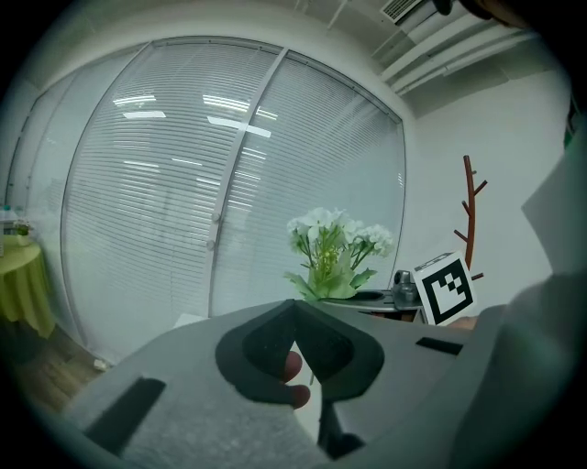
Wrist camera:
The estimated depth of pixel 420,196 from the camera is 74.0 cm.
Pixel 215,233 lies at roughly 48.5 cm from the camera.
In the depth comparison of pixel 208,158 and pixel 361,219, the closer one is pixel 208,158.
